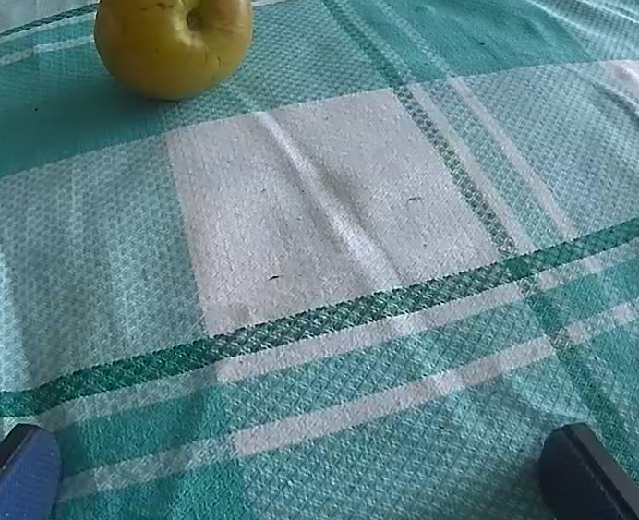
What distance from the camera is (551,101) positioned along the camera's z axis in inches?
7.23

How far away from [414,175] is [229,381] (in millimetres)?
79

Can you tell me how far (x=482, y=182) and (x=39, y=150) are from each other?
5.38 inches

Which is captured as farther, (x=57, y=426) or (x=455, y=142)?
(x=455, y=142)

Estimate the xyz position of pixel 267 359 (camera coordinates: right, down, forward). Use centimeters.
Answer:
(-1.1, 2.2, 12.1)

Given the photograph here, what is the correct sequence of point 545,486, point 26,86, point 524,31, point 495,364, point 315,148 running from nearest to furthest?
point 545,486, point 495,364, point 315,148, point 26,86, point 524,31

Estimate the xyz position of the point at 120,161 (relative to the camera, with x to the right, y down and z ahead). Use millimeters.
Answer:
(-59, -29, 159)

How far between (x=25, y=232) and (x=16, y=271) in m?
0.014

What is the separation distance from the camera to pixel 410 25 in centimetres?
21.1

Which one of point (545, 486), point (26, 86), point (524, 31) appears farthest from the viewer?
point (524, 31)

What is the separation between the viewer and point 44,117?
0.173 metres

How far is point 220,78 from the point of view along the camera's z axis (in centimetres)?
16.8

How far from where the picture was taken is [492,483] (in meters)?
0.105

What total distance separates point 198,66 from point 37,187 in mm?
60

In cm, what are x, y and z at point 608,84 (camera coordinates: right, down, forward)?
(11.3, -6.8, 19.4)

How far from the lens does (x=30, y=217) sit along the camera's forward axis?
14.5 centimetres

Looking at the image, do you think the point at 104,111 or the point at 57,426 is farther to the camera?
the point at 104,111

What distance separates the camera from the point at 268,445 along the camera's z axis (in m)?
0.110

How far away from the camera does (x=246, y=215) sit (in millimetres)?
147

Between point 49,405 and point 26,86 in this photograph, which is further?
point 26,86

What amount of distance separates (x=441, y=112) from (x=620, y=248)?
71mm

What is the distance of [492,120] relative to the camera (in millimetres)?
176

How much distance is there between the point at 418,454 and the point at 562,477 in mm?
30
